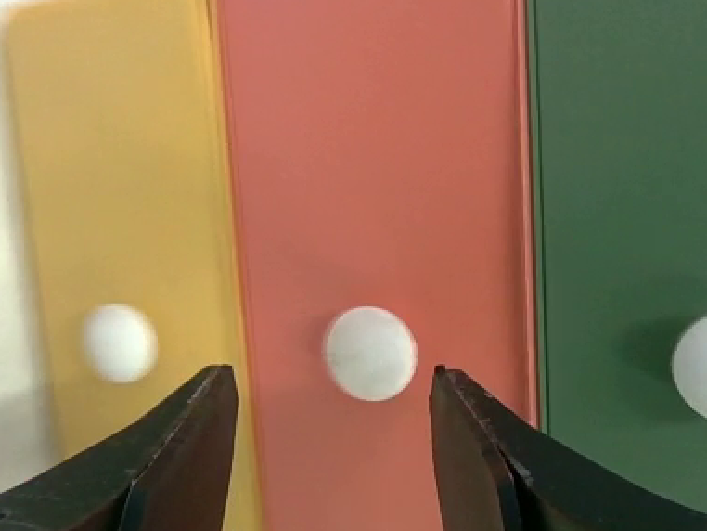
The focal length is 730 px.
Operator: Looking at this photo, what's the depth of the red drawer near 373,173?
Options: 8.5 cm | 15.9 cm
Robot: 15.9 cm
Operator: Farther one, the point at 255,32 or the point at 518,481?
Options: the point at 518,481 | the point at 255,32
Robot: the point at 255,32
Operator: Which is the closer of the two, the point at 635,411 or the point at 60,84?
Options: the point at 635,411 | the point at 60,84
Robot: the point at 635,411
